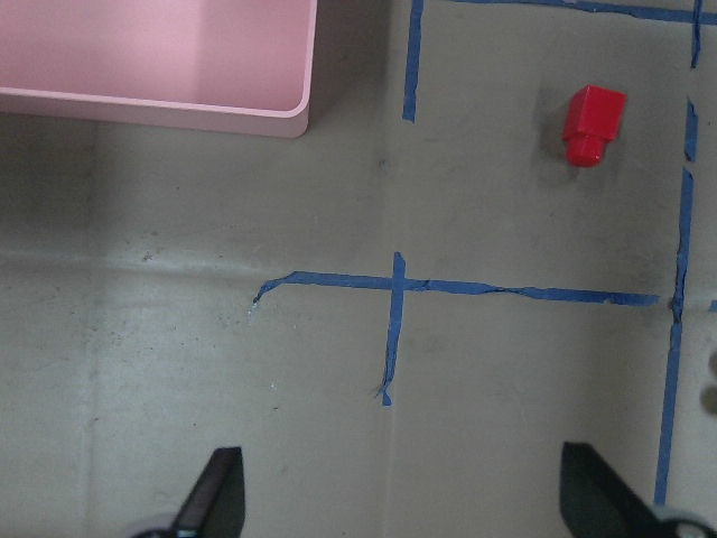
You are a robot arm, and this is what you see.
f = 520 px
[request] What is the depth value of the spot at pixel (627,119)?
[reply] 43.3 cm
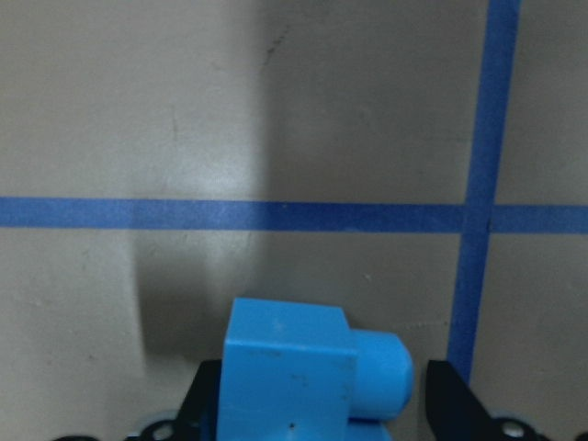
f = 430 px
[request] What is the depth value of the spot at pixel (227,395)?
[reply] 11.9 cm
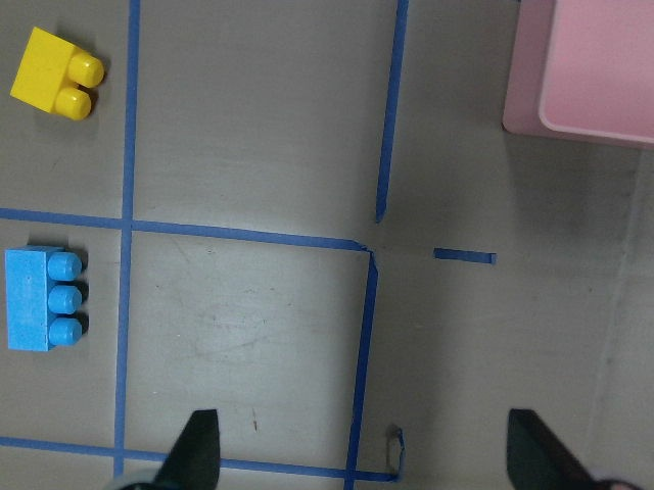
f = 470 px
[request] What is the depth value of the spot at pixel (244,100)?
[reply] 43.7 cm
